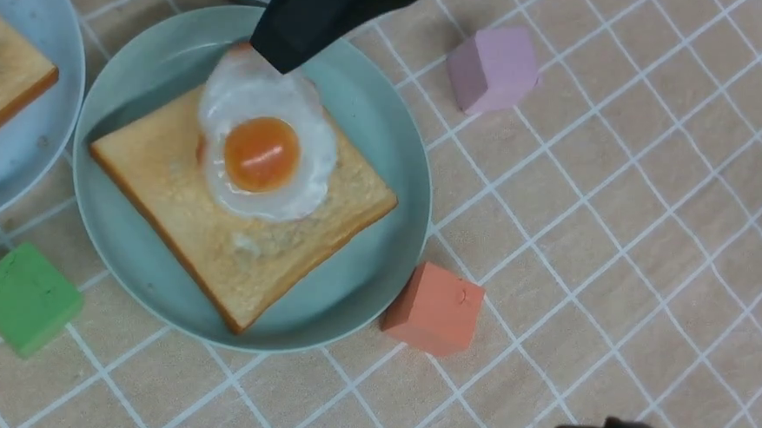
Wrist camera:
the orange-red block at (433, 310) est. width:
0.042 m
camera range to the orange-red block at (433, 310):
0.395 m
